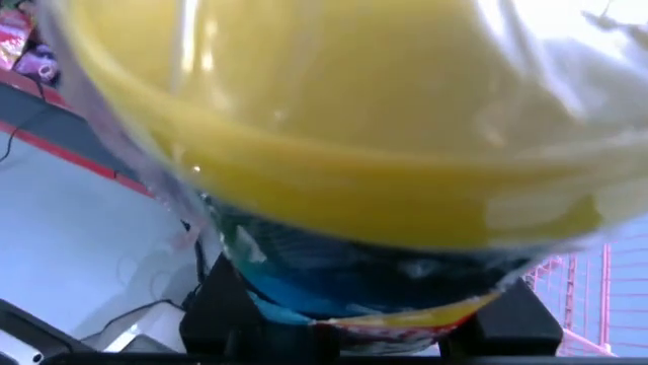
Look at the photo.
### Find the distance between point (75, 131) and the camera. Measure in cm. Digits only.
123.5

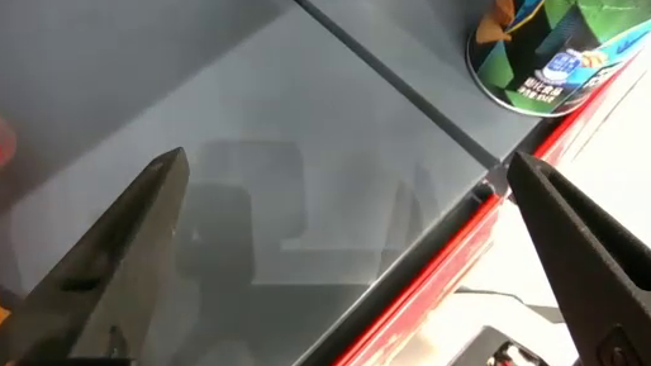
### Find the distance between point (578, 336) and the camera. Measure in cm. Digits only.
9.7

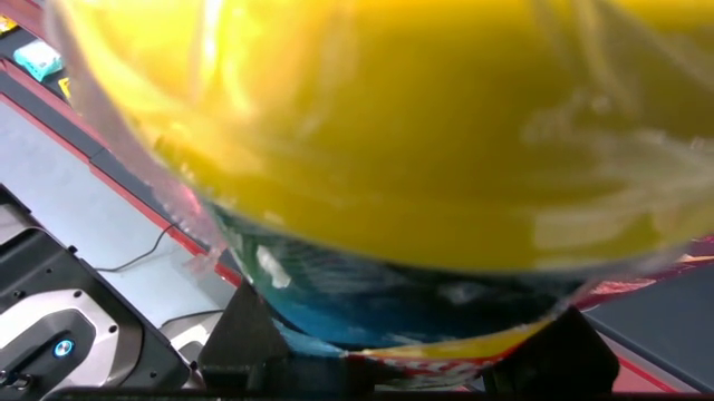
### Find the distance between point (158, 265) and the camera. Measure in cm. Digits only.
119.0

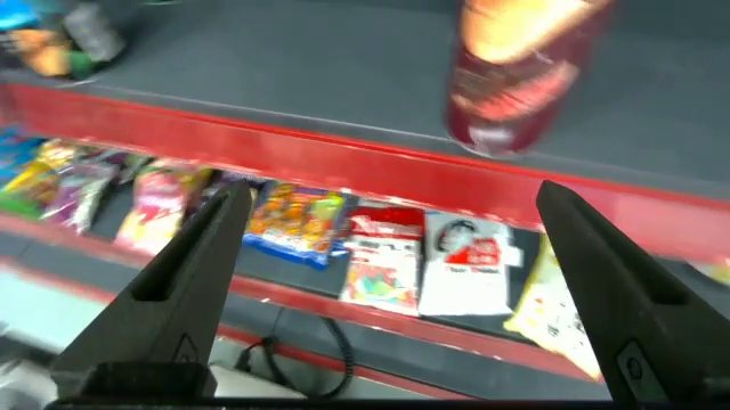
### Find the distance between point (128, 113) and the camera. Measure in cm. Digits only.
27.8

